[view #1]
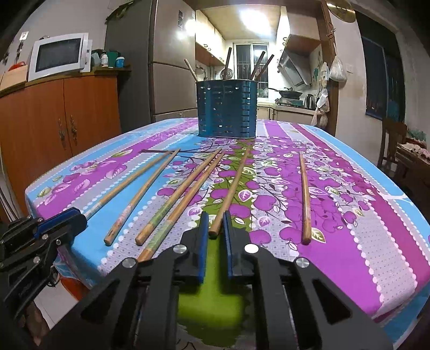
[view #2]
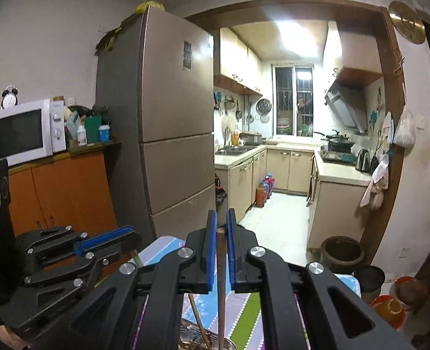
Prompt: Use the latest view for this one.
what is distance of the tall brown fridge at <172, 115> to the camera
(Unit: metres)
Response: 0.878

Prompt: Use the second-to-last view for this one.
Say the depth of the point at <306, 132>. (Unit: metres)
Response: 0.503

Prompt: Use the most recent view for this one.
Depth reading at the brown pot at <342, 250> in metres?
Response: 1.205

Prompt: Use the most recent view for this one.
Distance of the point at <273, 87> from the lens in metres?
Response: 3.004

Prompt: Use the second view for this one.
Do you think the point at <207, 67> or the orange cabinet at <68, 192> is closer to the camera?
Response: orange cabinet at <68, 192>

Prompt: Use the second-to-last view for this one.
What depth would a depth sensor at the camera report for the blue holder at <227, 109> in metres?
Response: 0.354

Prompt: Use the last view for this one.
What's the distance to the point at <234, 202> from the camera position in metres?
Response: 1.917

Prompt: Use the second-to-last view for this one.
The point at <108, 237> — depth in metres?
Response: 0.106

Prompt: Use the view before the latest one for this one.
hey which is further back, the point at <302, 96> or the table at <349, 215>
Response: point at <302, 96>

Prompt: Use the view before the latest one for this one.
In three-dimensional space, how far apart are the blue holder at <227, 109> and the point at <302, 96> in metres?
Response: 2.353

